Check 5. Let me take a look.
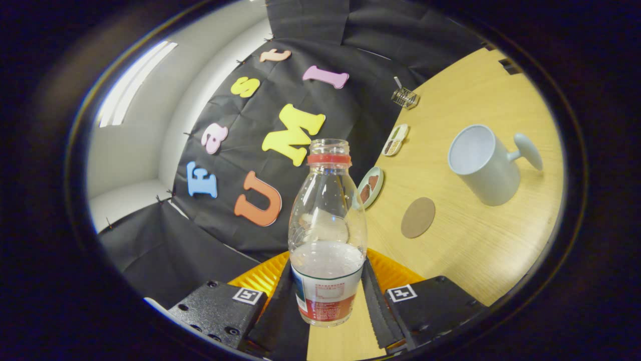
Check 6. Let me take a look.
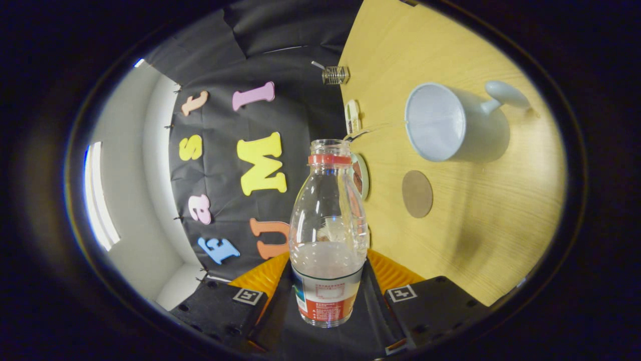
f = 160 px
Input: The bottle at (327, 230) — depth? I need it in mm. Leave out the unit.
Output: 99
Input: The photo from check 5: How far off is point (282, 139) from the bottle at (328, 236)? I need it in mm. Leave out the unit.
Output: 860
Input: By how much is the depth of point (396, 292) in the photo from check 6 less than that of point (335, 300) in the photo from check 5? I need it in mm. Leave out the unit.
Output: 29
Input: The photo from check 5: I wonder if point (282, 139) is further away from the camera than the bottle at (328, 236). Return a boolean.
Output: true
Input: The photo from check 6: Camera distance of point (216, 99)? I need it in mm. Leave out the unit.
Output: 750
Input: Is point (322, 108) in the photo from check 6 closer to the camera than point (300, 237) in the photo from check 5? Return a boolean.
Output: false
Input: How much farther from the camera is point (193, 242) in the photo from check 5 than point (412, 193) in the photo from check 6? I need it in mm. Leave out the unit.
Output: 437
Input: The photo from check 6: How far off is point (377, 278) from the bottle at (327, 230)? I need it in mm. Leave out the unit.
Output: 52
